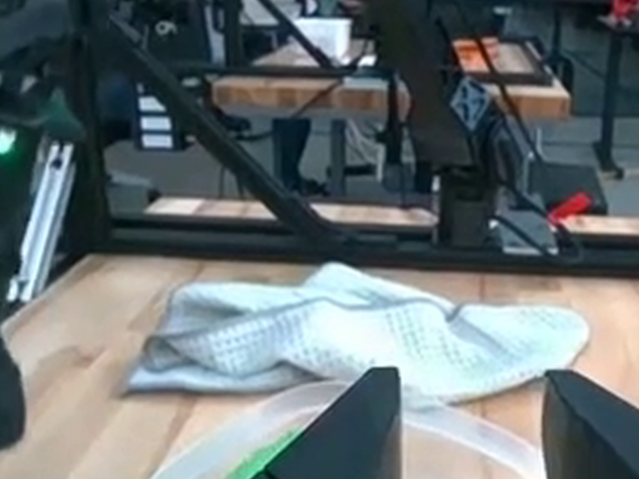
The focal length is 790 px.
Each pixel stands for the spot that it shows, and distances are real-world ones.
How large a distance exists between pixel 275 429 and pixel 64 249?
40.7cm

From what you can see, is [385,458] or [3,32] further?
[3,32]

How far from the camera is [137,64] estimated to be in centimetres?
74.6

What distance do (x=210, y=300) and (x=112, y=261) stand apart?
0.192m

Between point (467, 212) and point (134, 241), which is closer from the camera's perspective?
point (467, 212)

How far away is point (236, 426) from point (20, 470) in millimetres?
127

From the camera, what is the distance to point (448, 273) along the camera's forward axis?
2.371ft

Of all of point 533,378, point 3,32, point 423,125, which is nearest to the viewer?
point 3,32

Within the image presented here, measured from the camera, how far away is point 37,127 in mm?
361

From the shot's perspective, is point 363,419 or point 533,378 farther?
point 533,378

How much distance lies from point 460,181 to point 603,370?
0.778 feet

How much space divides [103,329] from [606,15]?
12.772 ft

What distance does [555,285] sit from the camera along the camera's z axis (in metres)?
0.694

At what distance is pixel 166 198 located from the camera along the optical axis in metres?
0.962

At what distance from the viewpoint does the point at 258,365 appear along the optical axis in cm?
54.5

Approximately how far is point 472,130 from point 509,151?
0.168 feet

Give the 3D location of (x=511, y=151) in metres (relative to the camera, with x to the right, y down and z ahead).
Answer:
(0.173, -0.078, 0.698)

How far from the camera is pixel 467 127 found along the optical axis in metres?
0.664

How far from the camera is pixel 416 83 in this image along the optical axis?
2.099 ft

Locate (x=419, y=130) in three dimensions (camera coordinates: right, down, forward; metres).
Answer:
(0.087, -0.093, 0.677)

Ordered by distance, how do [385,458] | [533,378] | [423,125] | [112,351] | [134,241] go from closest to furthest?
1. [385,458]
2. [533,378]
3. [112,351]
4. [423,125]
5. [134,241]

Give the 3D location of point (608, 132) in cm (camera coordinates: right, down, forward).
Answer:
(155.7, -57.6, 411.8)

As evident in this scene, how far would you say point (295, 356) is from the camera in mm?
539
